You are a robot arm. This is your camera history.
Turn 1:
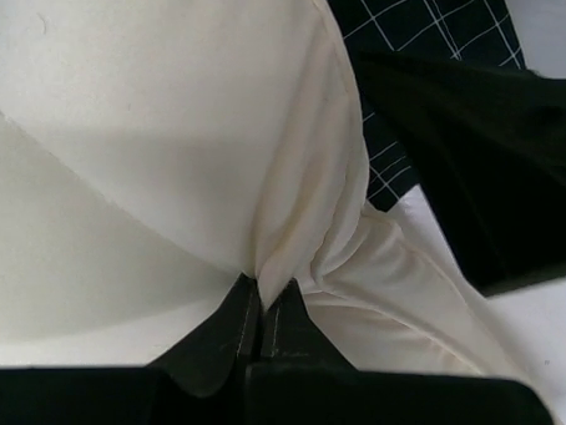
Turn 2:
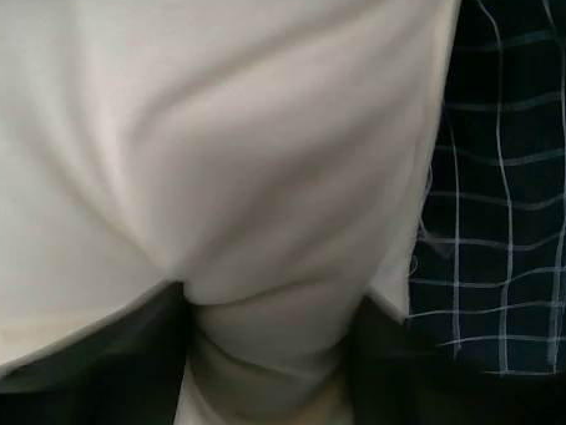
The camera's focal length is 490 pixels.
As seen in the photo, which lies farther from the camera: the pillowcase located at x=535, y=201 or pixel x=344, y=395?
pillowcase located at x=535, y=201
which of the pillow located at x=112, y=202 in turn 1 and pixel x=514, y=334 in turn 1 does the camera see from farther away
pixel x=514, y=334 in turn 1
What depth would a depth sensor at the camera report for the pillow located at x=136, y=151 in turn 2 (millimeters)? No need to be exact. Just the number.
117
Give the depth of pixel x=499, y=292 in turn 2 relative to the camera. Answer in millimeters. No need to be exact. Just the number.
175
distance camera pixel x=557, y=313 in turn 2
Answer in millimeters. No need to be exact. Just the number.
175
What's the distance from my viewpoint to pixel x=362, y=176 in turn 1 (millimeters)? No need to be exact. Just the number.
163
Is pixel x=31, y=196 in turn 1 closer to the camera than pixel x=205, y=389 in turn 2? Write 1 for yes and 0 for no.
0
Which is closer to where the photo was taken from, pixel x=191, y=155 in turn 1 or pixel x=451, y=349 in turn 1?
pixel x=191, y=155 in turn 1
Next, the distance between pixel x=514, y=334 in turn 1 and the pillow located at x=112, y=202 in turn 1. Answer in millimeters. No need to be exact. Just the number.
238
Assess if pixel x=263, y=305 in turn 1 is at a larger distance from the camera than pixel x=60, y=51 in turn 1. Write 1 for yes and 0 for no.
0
